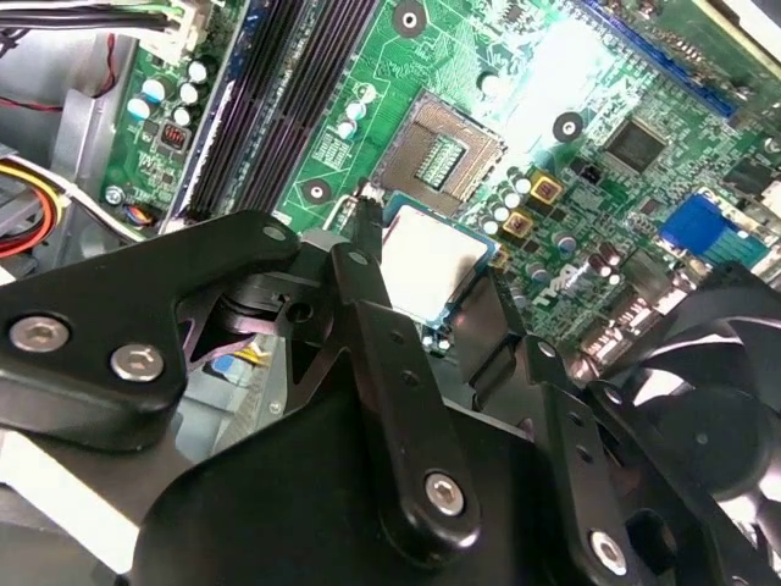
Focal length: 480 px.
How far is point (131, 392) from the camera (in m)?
0.060
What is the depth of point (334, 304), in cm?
10.0
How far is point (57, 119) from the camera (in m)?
0.198
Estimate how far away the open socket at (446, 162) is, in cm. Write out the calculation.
Real span ≈ 3.9 cm
Edges: (397, 135), (479, 181)
Span in pixels = √((479 - 397)² + (181 - 135)²) = 94 px
Distance from the camera = focal length · real span / span in pixels = 480 · 3.9 / 94 = 19.9 cm
